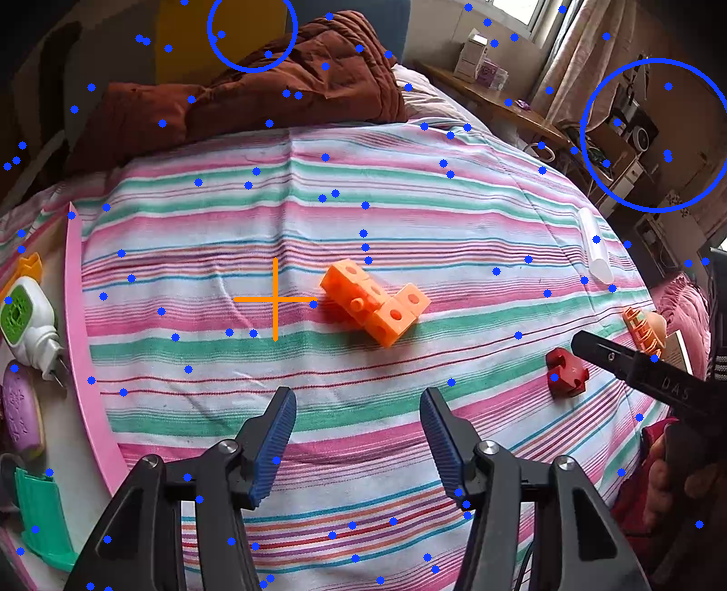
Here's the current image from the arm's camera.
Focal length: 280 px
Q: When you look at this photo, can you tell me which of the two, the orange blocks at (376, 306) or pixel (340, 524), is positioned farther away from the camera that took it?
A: the orange blocks at (376, 306)
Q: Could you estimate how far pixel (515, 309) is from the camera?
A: 21.3 centimetres
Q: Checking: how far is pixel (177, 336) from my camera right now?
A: 14.4 centimetres
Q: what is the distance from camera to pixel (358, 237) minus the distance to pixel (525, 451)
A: 6.2 centimetres
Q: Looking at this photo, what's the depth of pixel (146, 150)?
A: 21.2 centimetres
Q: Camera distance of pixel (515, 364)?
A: 18.6 centimetres
